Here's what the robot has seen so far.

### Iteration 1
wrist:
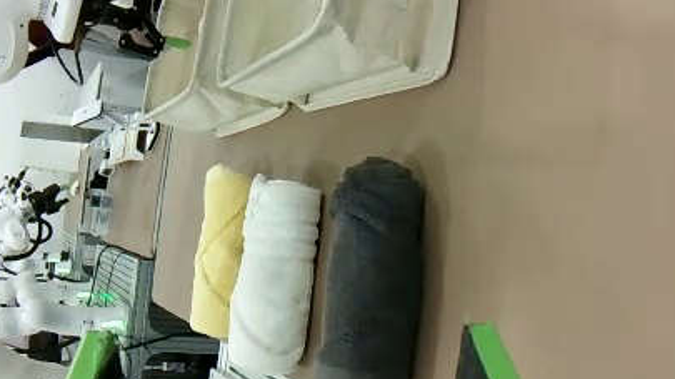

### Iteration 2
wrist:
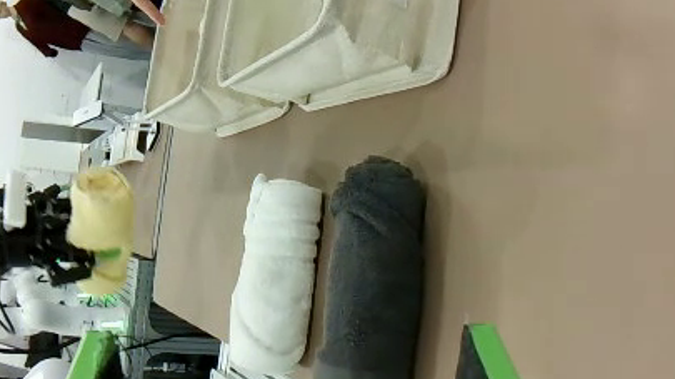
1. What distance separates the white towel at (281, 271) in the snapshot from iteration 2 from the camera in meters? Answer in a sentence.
Its depth is about 0.63 m.
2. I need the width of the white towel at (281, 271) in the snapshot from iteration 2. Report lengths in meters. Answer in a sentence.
I'd estimate 0.08 m.
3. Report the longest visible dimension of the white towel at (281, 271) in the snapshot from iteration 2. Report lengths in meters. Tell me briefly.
Best guess, 0.21 m.
